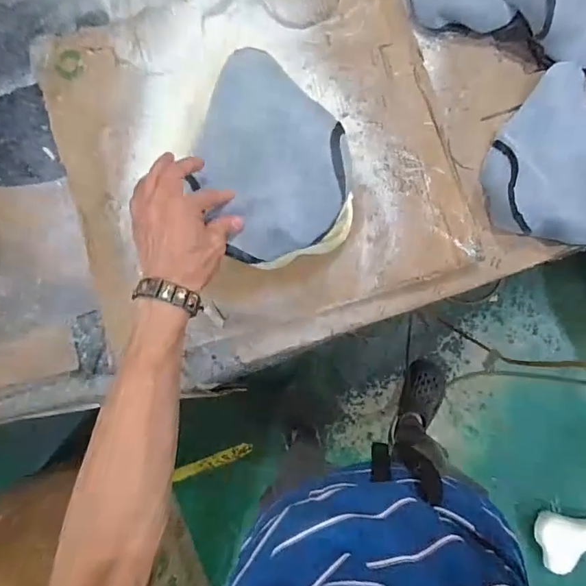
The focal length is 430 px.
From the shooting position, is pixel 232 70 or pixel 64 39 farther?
pixel 64 39

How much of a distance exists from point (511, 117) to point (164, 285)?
57.4 cm

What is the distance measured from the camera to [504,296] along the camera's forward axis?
1.315 m

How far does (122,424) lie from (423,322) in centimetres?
111.6

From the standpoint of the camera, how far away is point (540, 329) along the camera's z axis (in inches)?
51.38

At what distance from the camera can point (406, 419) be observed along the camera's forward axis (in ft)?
4.229

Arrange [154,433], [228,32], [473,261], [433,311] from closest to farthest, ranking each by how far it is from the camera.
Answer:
[154,433]
[473,261]
[228,32]
[433,311]

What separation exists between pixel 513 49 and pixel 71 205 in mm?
760

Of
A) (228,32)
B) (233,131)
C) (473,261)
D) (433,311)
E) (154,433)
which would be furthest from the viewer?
(433,311)

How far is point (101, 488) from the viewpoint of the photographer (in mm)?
356

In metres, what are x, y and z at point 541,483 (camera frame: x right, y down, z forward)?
(0.744, 0.568, 1.241)

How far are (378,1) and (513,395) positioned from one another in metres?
1.147

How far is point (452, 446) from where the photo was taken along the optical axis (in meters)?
1.309

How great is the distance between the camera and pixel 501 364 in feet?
4.277

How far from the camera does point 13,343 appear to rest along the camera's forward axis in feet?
2.522

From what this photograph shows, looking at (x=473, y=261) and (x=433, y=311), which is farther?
(x=433, y=311)

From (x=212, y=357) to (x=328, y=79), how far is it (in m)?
0.481

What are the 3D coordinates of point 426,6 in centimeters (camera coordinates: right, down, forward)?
(21.4, -45.3, 66.1)

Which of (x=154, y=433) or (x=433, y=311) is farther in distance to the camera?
(x=433, y=311)

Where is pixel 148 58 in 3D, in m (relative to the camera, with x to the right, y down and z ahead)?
(-0.231, -0.382, 0.724)

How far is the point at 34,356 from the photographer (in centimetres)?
76.5

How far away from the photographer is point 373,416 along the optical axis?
138.4 cm

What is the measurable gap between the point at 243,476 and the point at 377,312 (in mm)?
971
